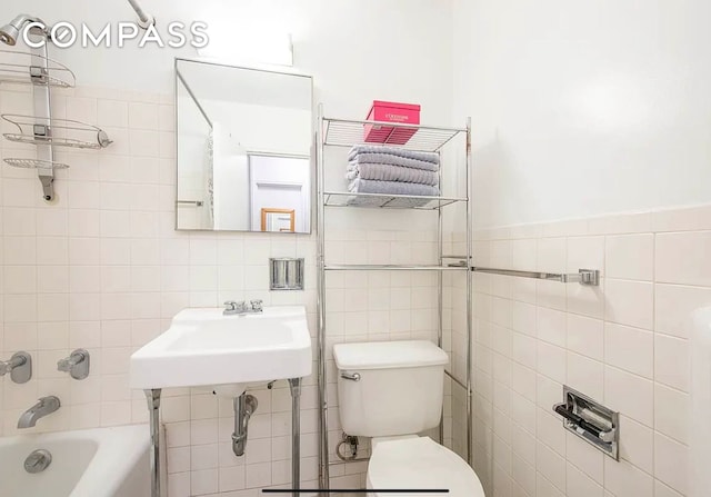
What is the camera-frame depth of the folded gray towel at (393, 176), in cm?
120.3
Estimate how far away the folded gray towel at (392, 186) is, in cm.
120.7
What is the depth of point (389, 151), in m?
1.216
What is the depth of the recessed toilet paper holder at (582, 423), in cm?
83.3
